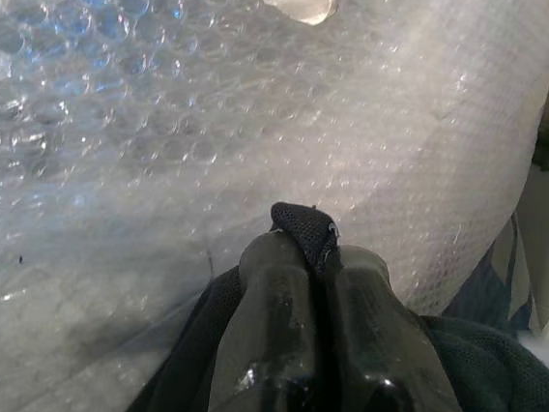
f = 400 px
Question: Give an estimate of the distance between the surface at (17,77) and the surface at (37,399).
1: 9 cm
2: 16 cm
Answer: 1

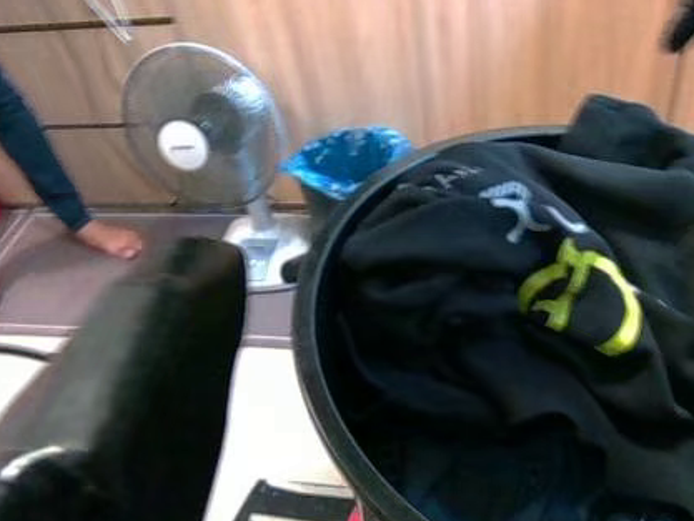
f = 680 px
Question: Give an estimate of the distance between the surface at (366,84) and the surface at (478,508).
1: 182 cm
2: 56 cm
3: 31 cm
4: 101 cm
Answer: 4

